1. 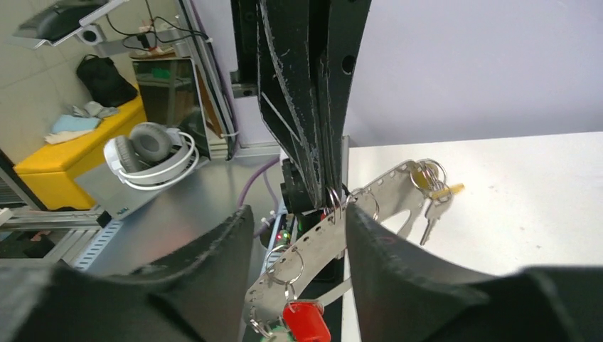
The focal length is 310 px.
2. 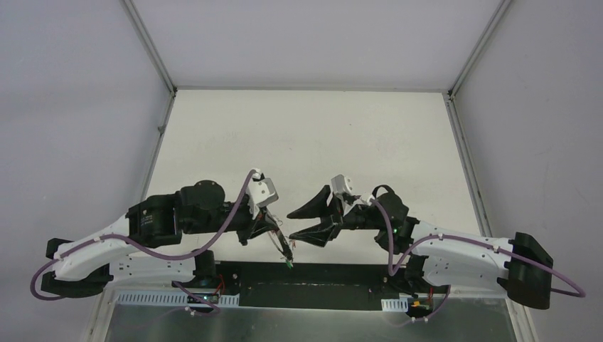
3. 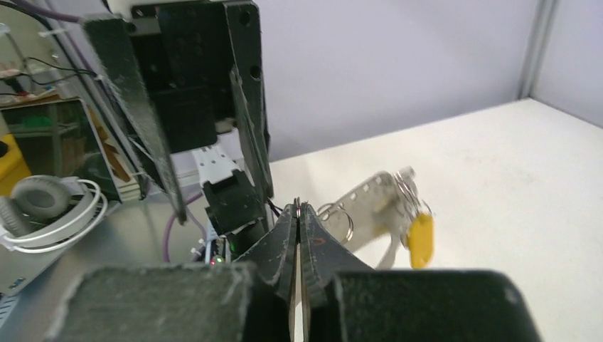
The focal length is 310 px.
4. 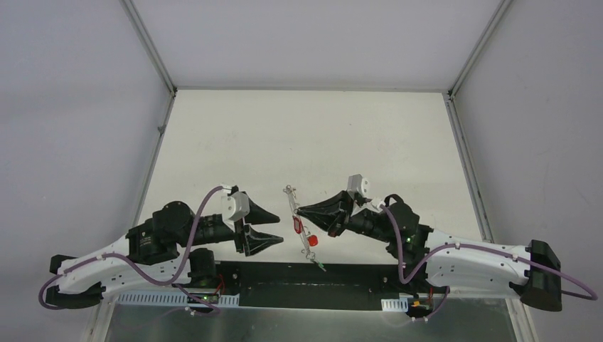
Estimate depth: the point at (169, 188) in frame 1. 28.0 in.
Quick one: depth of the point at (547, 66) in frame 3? 29.3 in.
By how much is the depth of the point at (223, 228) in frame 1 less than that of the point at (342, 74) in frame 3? 24.0 in.
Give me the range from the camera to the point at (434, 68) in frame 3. 29.5 in.
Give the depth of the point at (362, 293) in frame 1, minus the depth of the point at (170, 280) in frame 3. 2.8 in.
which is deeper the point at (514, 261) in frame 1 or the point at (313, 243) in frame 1 The point at (514, 261) in frame 1.
